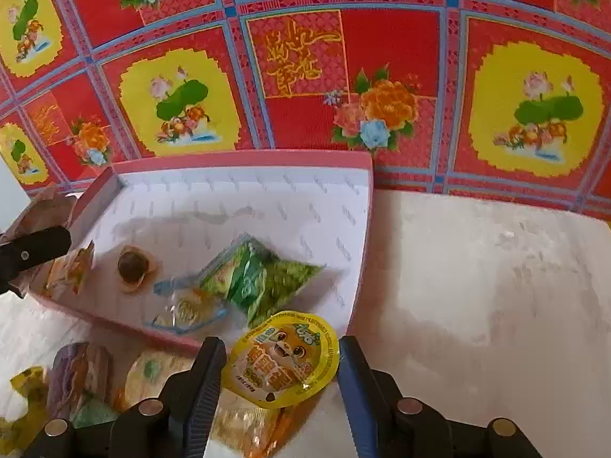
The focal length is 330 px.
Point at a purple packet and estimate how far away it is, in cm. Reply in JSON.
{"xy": [74, 372], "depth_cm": 17.6}
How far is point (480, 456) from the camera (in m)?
0.059
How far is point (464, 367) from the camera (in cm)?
15.5
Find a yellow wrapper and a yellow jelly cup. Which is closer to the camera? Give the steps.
Yellow wrapper: at (36, 416), depth ≈ 16.1 cm
Yellow jelly cup: at (282, 361), depth ≈ 11.2 cm
Compare the depths: 11.2 < 16.1
Closer to the camera: yellow jelly cup
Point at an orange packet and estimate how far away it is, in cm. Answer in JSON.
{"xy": [261, 430], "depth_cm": 14.2}
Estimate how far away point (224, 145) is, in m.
0.275
